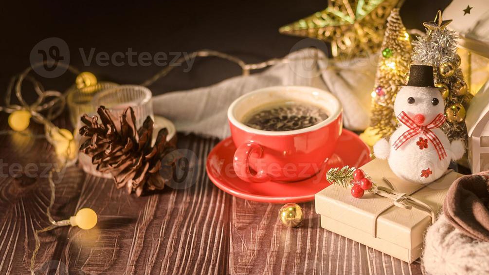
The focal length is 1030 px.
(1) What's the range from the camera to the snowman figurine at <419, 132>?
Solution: approx. 96.0 centimeters
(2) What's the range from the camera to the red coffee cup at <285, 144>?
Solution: approx. 101.1 centimeters
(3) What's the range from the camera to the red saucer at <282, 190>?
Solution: approx. 103.1 centimeters
